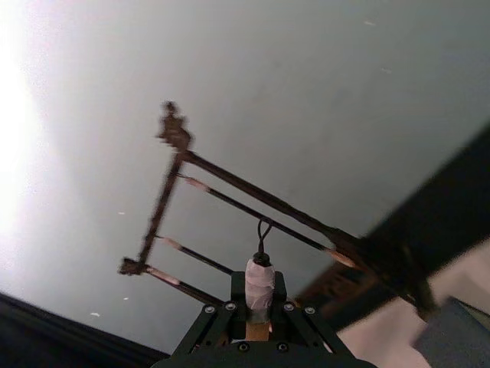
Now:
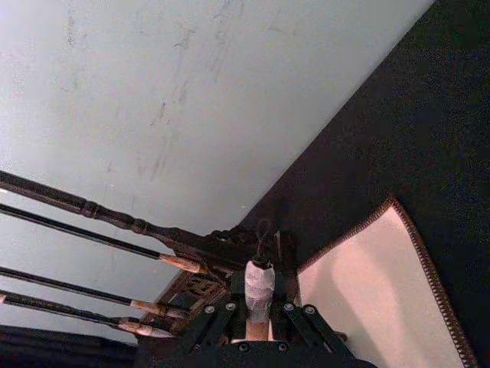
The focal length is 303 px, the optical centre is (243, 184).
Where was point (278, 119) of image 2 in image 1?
[400, 158]
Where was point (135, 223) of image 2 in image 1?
[310, 220]
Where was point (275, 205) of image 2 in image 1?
[391, 230]
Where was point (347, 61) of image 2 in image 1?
[466, 114]
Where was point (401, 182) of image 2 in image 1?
out of view
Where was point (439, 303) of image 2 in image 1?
out of view
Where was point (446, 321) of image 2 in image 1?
out of view
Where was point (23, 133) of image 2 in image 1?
hidden
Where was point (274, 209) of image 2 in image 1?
[391, 234]
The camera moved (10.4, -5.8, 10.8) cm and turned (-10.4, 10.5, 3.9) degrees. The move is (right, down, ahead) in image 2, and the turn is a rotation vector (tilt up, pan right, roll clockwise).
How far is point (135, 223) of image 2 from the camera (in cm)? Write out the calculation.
Same point in image 1: (310, 220)
Lens distortion: small
Without the rotation = (310, 220) rotated by (10.4, -10.5, -3.9) degrees = (254, 162)
Parallax in x = 254 − 135 = 119 px
Pixels from centre = 254 − 243 = 11 px
Depth = (focal length × move right − pixels from centre × move ahead) ÷ parallax = (303 × 10.4 − 11 × 10.8) ÷ 119 = (3151.2 − 118.8) ÷ 119 = 3032.4 ÷ 119 = 25.5 cm
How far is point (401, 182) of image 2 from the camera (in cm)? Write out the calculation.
Same point in image 1: out of view, so can't triangulate
Depth ≈ 22.7 cm
